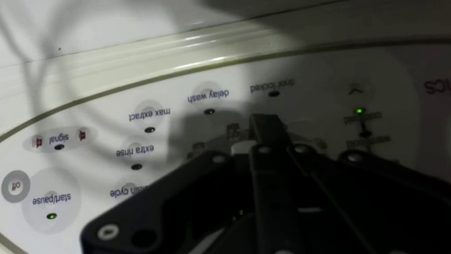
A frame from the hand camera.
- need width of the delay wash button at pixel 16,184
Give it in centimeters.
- I'd say 1.8 cm.
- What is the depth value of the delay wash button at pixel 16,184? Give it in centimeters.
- 19.2 cm from the camera.
